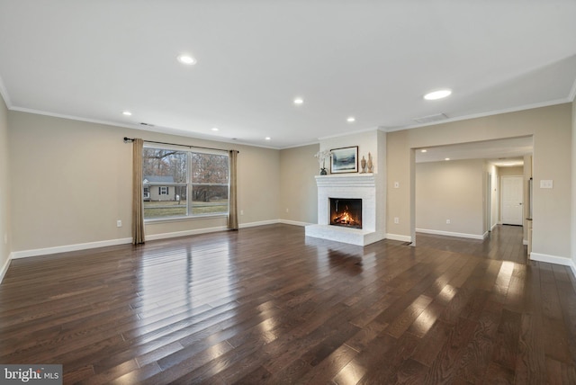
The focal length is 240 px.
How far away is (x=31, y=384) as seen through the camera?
1489 millimetres

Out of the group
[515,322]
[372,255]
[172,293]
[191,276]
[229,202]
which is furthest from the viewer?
[229,202]

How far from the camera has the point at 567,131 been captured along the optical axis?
3602 mm

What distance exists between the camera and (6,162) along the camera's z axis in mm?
3770

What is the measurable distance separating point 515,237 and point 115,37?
9734mm

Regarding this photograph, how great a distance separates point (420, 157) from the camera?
7.33 metres

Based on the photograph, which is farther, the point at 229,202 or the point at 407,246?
the point at 229,202

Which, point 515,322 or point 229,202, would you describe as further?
point 229,202

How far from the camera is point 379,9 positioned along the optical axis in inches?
69.5

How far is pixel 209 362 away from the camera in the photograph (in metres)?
1.63

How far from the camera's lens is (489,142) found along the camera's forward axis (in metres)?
4.93

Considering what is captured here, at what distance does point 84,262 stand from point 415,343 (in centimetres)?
465

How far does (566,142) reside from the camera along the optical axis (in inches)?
142

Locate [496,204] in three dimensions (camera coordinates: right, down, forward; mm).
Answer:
(8214, 479, 9578)

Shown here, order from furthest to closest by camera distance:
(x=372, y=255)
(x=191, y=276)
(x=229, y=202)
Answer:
(x=229, y=202) > (x=372, y=255) > (x=191, y=276)

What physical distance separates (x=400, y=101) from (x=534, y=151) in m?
2.34

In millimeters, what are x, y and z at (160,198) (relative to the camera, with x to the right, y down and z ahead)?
(-3039, 140, 5797)

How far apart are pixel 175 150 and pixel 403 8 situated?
5595mm

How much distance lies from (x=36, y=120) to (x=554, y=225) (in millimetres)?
8611

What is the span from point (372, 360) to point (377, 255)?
2.82m

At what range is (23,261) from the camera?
12.7 feet

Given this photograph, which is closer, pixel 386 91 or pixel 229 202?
pixel 386 91

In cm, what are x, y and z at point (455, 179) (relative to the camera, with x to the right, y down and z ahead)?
(518, -40, 750)
